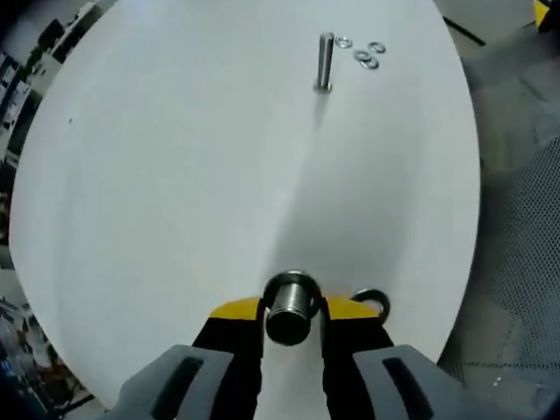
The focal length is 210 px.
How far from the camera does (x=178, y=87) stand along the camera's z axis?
188mm

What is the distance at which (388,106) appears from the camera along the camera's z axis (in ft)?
0.52

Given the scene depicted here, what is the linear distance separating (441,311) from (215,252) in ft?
0.66

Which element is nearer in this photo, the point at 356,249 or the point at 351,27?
the point at 356,249

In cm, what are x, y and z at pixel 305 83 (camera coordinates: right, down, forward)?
(2.2, -11.6, 17.0)

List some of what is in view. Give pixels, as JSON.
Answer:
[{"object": "threaded stud", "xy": [291, 307]}]

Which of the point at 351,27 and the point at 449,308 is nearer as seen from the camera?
the point at 449,308

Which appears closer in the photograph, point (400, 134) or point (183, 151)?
point (400, 134)

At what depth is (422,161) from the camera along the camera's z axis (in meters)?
0.15

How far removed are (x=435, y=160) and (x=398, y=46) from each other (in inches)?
5.82

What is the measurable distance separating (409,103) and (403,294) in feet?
0.56

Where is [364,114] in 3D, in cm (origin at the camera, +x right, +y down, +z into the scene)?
(7.2, -8.2, 16.0)

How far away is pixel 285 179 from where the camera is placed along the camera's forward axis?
161 millimetres

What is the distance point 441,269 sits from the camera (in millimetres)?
136

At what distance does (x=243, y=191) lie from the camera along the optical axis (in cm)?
16.3

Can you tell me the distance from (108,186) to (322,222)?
231 millimetres

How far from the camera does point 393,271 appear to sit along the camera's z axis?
14.3 centimetres

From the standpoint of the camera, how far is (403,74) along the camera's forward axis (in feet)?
0.53
